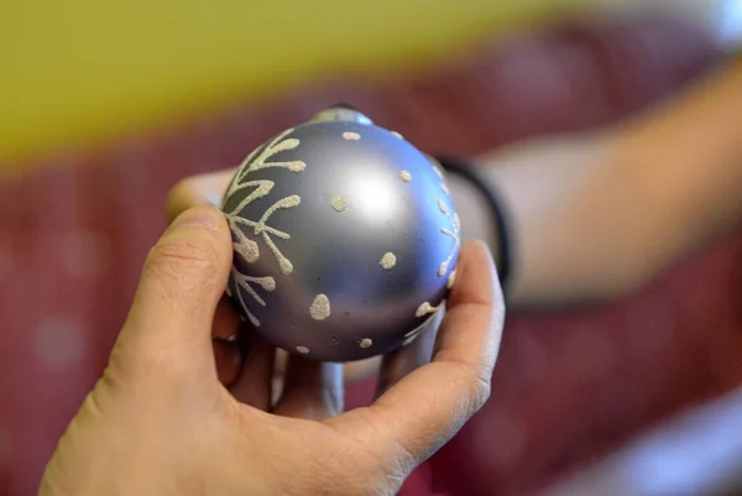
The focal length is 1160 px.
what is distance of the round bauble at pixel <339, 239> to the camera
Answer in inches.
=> About 10.9 inches.
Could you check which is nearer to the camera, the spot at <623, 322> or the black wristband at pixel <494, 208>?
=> The black wristband at pixel <494, 208>.
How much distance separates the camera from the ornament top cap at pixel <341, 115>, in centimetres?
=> About 31.4 centimetres.
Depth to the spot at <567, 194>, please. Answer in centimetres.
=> About 46.9 centimetres.
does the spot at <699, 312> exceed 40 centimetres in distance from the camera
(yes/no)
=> Yes.
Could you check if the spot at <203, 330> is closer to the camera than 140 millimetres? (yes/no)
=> No.
